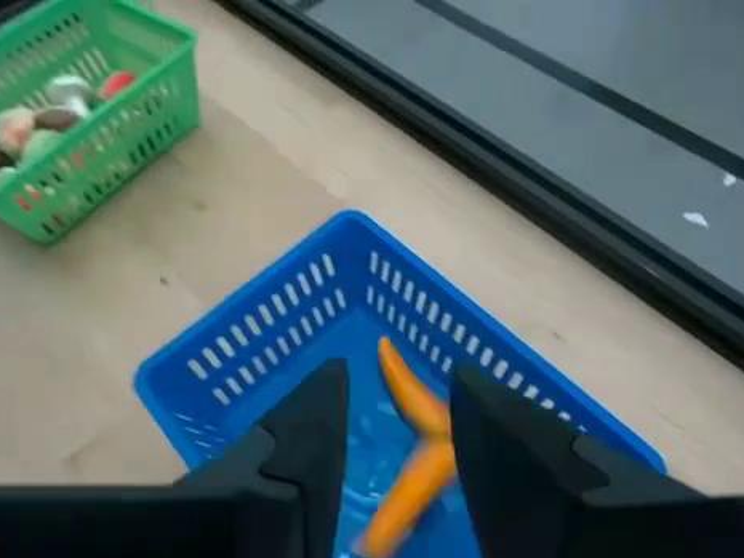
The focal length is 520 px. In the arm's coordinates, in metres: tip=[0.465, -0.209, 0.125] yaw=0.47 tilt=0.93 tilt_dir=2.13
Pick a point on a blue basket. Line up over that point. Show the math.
Blue basket: at (349, 290)
Where the gripper would land: (414, 487)
Error right in the picture ~ -0.025 m
Error up in the picture ~ 0.089 m
Picture right, in the arm's axes = (cos(yaw), sin(yaw)) = (cos(0.47), sin(0.47)) = (0.892, 0.453)
Picture up, in the arm's axes = (-sin(yaw), cos(yaw)) = (-0.453, 0.892)
Move = error right * picture right + error up * picture up = -0.025 * (0.892, 0.453) + 0.089 * (-0.453, 0.892) = (-0.063, 0.068) m
Goal = tip + move = (0.465, -0.209) + (-0.063, 0.068) = (0.402, -0.141) m
Distance to move = sqrt((-0.063)**2 + 0.068**2) = 0.093 m
Already lined up (within 0.02 m)? 0.093 >= 0.02, so no
